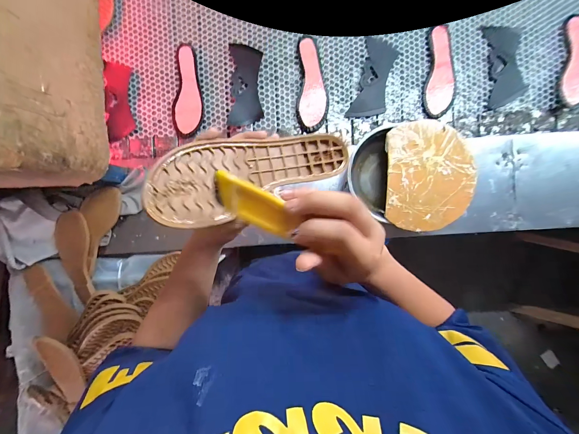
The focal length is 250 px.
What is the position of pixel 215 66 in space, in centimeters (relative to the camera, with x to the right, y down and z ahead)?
(-19.4, -39.5, 66.4)

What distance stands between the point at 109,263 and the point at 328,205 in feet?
2.22

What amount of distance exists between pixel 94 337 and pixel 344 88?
83.9 cm

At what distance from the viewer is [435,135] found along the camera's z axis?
61.6 cm

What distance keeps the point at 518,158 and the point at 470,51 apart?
1.001ft

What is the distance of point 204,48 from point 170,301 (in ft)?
2.14

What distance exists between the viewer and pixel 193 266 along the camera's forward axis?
0.33m

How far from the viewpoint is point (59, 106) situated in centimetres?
43.6

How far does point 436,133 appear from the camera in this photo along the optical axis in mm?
617

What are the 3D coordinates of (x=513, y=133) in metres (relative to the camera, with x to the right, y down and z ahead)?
(0.592, -0.220, 0.669)

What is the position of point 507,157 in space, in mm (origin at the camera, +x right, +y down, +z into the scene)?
(557, -153, 647)

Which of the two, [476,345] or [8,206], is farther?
[8,206]

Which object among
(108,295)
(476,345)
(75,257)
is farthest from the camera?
(75,257)

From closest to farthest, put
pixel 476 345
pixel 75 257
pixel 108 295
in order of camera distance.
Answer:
pixel 476 345 → pixel 108 295 → pixel 75 257

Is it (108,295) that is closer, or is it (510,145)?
(108,295)

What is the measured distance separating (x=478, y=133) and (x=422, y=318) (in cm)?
60.2

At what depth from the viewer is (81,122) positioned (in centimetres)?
48.0

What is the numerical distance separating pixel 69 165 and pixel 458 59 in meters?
0.92

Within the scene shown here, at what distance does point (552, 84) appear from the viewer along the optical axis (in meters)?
0.64

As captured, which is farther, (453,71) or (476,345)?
(453,71)

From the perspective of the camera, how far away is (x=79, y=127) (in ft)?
1.56

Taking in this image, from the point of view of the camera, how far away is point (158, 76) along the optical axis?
0.67 metres

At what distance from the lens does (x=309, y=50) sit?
640 millimetres
